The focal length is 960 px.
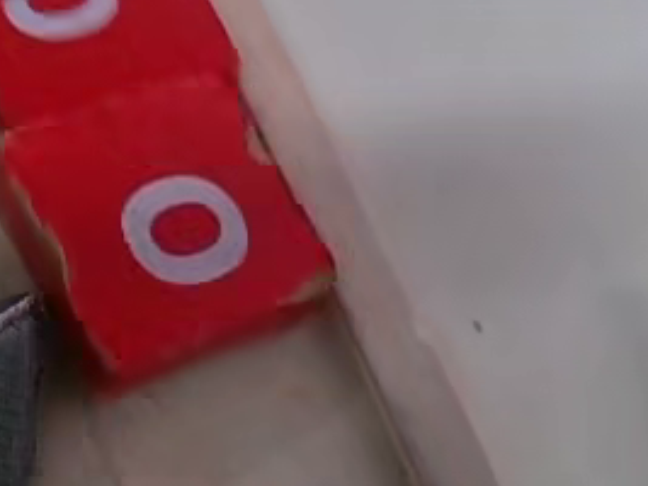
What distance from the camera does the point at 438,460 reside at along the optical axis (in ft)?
0.365

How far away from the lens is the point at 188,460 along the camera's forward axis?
0.103 meters

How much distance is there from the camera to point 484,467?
0.371 ft

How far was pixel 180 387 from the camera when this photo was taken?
0.107 m

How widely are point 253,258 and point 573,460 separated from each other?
0.047 metres

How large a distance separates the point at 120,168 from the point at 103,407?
27 millimetres

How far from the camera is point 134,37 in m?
0.118

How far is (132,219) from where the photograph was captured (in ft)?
0.341

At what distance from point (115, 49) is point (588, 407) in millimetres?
74

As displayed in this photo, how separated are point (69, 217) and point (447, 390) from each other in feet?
0.161

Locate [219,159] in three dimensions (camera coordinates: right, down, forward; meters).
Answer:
(-0.012, -0.010, 0.111)

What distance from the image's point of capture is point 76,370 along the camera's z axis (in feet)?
0.340

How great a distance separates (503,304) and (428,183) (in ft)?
0.065

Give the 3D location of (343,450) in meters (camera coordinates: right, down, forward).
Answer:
(0.002, 0.024, 0.109)

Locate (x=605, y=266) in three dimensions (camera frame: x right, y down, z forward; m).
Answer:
(0.038, 0.003, 0.134)

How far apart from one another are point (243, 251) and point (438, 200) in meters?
0.037

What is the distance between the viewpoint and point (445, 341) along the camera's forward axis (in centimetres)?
12.2

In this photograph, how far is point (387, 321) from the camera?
0.386ft
